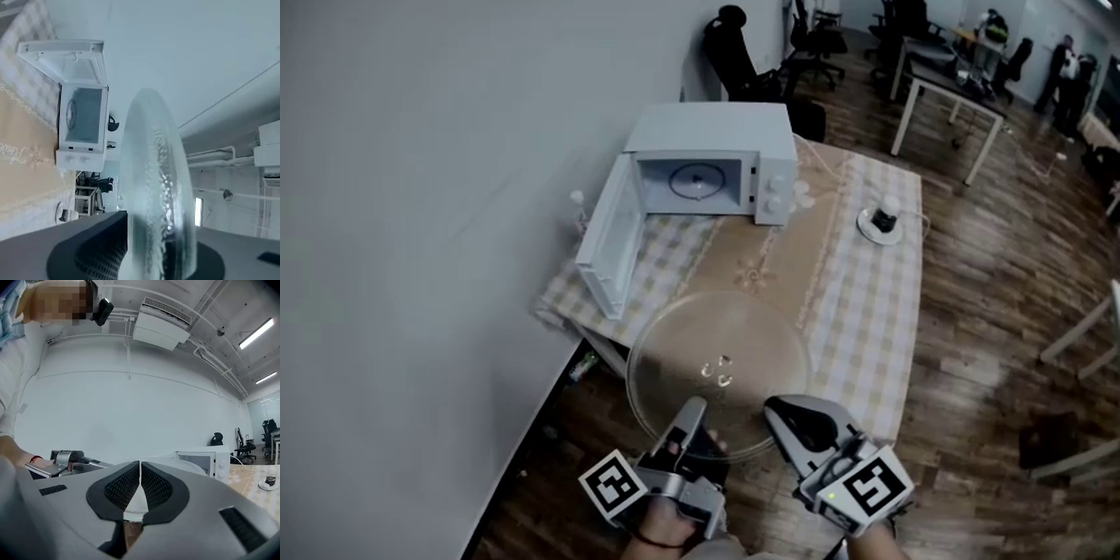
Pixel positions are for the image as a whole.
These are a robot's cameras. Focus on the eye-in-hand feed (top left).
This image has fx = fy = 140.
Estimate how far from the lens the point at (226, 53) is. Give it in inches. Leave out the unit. 29.4
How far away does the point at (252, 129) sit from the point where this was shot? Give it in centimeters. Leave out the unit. 195.0
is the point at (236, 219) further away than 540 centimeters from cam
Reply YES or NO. NO
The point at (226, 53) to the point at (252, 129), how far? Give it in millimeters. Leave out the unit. 1806
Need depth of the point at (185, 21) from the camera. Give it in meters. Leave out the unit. 0.584
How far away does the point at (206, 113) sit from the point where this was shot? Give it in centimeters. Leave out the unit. 165.8
